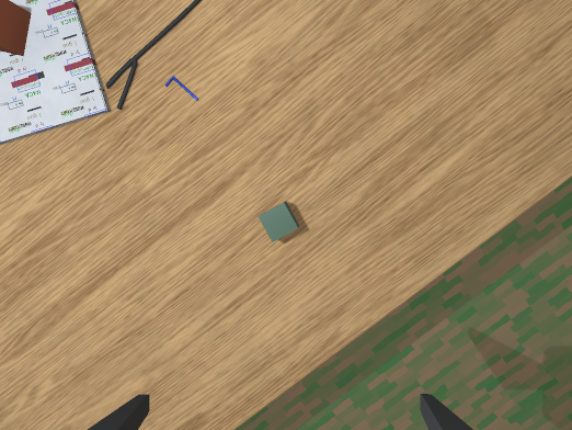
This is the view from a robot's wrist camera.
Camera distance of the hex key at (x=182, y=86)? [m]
0.464 m
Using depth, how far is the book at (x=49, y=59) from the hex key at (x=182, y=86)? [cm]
14.6 cm
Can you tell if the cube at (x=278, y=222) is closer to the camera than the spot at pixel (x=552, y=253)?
Yes
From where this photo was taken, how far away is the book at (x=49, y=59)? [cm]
46.5 cm
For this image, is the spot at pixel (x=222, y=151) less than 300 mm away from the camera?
No
